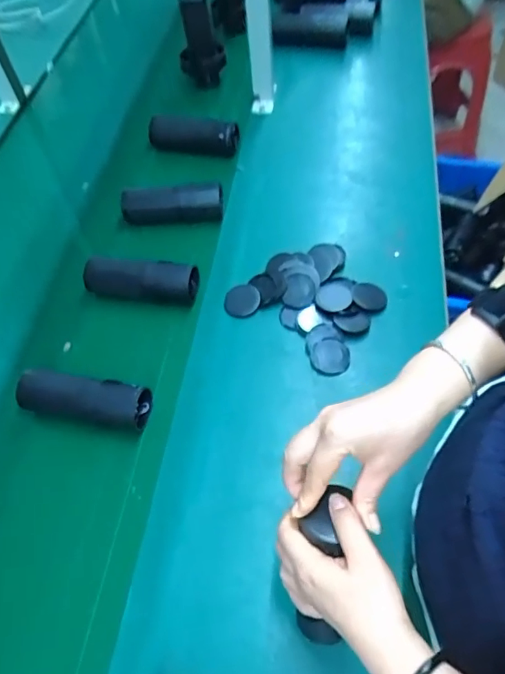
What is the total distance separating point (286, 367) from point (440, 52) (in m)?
1.708

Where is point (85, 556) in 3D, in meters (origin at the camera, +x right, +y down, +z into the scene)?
(-0.195, 0.255, 0.585)

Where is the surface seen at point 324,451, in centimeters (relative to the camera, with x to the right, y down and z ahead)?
(5.4, 8.6, 37.8)

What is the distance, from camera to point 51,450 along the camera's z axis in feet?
2.085

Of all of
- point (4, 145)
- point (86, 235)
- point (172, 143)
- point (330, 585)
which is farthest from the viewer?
point (4, 145)

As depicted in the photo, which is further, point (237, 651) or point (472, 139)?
point (472, 139)

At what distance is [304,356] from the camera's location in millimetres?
685

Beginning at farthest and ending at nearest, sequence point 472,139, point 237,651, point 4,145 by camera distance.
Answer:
1. point 472,139
2. point 4,145
3. point 237,651

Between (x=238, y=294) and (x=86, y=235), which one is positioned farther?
(x=86, y=235)

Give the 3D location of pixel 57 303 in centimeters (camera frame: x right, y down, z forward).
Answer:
(-32.7, -5.5, 85.6)

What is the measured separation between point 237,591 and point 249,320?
349 mm

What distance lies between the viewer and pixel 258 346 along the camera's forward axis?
0.697 metres

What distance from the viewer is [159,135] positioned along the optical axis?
3.156ft

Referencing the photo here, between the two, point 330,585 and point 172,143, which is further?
point 172,143

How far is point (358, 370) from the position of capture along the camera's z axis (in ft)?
2.171

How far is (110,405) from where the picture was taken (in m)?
0.615

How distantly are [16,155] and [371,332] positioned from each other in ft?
3.471

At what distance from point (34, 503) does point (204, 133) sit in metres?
0.695

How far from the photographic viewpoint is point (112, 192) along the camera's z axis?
0.949 meters

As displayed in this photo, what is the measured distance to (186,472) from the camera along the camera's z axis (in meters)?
0.601

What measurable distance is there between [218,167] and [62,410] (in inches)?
22.21

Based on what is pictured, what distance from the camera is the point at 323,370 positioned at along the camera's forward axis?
663 millimetres

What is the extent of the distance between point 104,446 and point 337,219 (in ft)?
1.647
